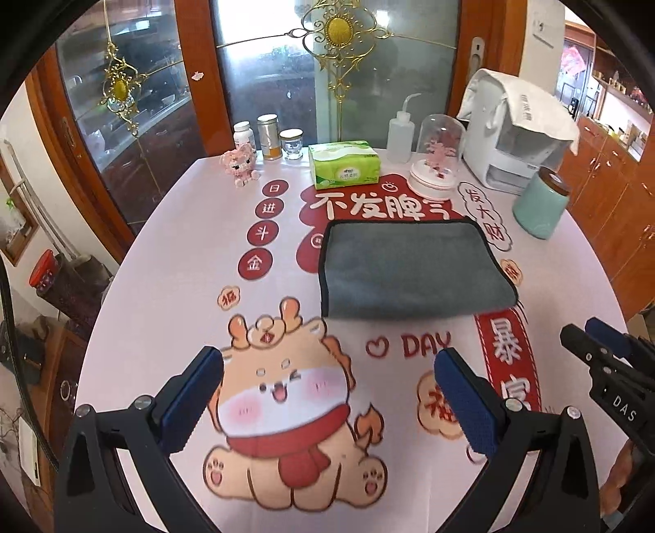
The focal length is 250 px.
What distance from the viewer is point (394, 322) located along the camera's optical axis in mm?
317

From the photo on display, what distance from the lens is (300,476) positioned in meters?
0.21

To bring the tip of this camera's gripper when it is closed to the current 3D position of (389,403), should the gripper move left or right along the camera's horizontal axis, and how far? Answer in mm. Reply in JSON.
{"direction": "right", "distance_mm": 74}

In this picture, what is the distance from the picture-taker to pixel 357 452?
225 millimetres

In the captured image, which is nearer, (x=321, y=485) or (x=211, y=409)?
(x=321, y=485)

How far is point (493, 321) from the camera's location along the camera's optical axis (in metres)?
0.31

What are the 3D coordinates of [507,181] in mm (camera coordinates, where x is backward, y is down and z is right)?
(-492, -249, 473)

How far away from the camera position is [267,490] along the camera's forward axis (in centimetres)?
19.8

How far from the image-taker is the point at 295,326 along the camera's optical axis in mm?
318

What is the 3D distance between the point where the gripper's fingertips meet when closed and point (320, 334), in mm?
184

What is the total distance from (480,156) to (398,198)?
26.2cm

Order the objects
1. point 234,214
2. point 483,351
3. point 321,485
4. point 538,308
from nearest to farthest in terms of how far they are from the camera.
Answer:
point 321,485 < point 483,351 < point 538,308 < point 234,214

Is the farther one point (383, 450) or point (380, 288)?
point (380, 288)

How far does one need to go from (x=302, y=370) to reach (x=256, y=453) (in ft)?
0.38

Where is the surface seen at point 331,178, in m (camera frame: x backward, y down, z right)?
(-0.466, -0.195, 0.012)

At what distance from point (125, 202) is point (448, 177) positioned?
1221 millimetres

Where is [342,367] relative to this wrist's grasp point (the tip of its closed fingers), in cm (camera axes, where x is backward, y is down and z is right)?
(-15.5, 7.1, 2.0)

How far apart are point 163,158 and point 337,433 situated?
5.838ft

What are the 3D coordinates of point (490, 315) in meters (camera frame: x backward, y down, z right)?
(-0.314, 0.055, 0.245)

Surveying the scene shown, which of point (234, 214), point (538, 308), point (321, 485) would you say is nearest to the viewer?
point (321, 485)

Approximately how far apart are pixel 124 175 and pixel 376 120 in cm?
99.6

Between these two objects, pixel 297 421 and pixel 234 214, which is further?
pixel 234 214

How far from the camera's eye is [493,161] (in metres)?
0.44

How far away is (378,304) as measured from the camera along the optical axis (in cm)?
30.9

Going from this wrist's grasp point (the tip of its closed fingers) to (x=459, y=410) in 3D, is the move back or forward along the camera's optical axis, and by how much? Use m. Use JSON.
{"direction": "back", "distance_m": 0.050}

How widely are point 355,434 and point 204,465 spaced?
0.18 m

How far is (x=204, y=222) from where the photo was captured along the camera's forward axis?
0.45 m
